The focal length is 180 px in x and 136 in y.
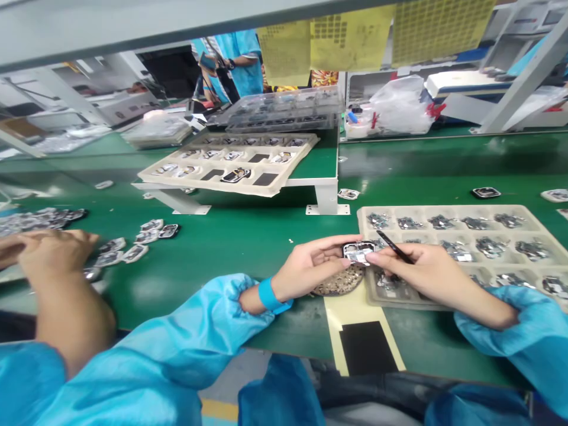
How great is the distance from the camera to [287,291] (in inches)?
8.76

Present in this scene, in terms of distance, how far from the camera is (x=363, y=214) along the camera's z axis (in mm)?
357

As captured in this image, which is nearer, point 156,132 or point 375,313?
point 375,313

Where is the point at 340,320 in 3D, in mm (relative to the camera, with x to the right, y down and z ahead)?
(83, 209, 263)

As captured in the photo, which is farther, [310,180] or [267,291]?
[310,180]

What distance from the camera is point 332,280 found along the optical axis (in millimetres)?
300

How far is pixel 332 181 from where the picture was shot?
0.990 feet

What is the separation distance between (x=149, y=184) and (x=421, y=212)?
0.541 m

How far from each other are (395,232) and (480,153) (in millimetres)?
683

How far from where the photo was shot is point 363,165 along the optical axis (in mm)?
733

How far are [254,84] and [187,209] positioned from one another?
125.6cm

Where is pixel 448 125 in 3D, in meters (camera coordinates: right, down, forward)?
(0.543, -0.387, 0.530)

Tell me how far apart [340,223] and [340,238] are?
166mm

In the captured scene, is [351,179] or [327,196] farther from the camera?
[351,179]

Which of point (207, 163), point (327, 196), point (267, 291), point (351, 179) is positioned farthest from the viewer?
point (351, 179)

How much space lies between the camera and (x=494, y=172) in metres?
0.670

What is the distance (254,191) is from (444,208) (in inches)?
14.25

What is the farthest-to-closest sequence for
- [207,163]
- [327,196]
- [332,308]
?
[207,163] > [327,196] > [332,308]

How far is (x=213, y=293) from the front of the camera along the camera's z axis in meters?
0.267

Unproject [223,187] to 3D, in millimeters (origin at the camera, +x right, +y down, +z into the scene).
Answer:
(-97, -55, 316)

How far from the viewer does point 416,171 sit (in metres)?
0.739

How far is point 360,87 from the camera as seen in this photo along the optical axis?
97.20 inches

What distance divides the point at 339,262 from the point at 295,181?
7.11 inches
